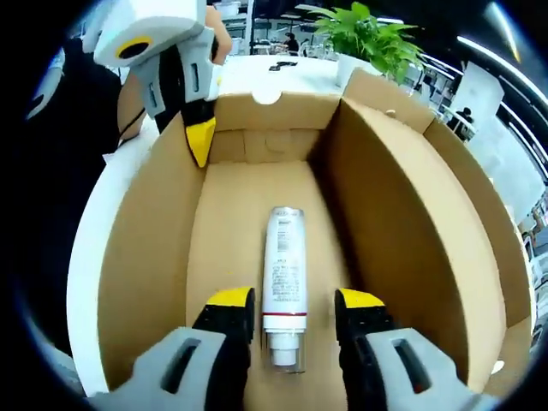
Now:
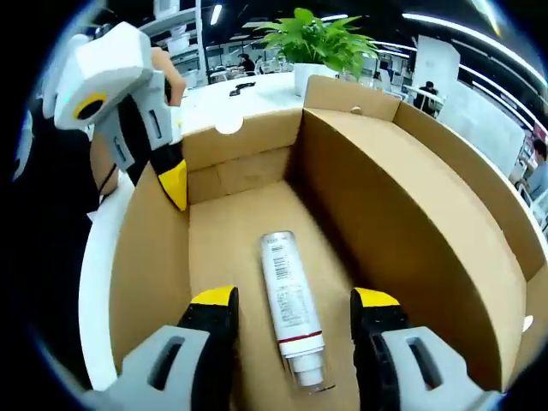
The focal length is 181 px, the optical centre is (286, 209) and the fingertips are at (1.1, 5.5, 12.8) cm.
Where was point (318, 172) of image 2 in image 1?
[340, 161]
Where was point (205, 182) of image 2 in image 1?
[229, 145]
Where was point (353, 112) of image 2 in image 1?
[387, 114]
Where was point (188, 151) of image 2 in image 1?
[220, 112]
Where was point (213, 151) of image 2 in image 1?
[244, 117]
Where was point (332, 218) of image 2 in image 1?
[343, 206]
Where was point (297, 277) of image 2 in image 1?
[296, 254]
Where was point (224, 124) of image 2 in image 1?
[261, 94]
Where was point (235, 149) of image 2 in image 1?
[266, 120]
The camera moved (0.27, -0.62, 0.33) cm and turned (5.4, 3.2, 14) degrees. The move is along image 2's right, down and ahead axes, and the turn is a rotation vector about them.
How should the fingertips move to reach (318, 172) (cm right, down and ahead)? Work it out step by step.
Same point in image 1: (340, 161)
Lens distortion: small
With the camera's turn undone = (340, 161) rotated by (-5.4, -3.2, -14) degrees = (318, 169)
Disparity in y = 169 - 172 = -3 px, too small to triangulate
Estimated depth: about 18.0 cm
Right of the camera = (x - centre x) * depth / focal length = (318 - 286) * 18.0 / 181 = 3.2 cm
Down from the camera = (y - centre y) * depth / focal length = (172 - 209) * 18.0 / 181 = -3.7 cm
From the fingertips = (right, down, depth) - fingertips = (3.2, -3.7, 18.0) - (1.1, 5.5, 12.8) = (2.1, -9.2, 5.2) cm
Between the fingers? no
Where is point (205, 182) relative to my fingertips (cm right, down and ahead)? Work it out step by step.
Same point in image 1: (229, 145)
Lens distortion: small
With the camera's turn undone = (229, 145) rotated by (-5.4, -3.2, -14) degrees = (208, 179)
Disparity in x = 208 - 205 = 3 px, too small to triangulate
Estimated depth: about 18.6 cm
Right of the camera: about -9.2 cm
Down from the camera: about -3.0 cm
From the fingertips = (right, down, depth) - fingertips = (-9.2, -3.0, 18.6) - (1.1, 5.5, 12.8) = (-10.3, -8.5, 5.8) cm
Between the fingers? no
